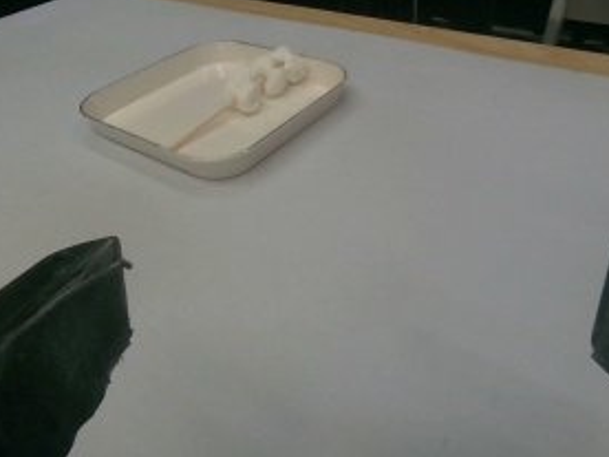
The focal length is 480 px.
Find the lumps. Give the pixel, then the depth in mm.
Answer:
[268,76], 370 mm

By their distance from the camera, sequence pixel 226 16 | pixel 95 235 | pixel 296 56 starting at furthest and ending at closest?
pixel 226 16 > pixel 296 56 > pixel 95 235

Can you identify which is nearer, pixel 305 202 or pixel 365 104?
pixel 305 202

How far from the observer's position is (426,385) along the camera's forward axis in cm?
17.9

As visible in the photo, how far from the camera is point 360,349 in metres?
0.193

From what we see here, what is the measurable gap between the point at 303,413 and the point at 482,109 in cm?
25.5

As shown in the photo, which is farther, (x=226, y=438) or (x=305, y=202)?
(x=305, y=202)

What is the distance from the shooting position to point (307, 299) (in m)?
0.215

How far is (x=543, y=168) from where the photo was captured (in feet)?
0.912

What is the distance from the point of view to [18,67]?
0.450 meters

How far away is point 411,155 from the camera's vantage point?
29.7 cm

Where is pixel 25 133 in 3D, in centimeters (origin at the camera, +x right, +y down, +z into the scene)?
(-20.3, -6.9, 34.9)

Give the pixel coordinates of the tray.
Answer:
(162, 135)

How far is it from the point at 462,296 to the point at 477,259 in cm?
2.6

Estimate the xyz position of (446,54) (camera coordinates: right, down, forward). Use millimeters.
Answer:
(123, -151, 412)

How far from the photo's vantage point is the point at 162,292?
0.224 m

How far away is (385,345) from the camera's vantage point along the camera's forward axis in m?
0.194

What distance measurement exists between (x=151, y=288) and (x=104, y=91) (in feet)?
0.640

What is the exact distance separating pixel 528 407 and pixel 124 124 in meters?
0.307
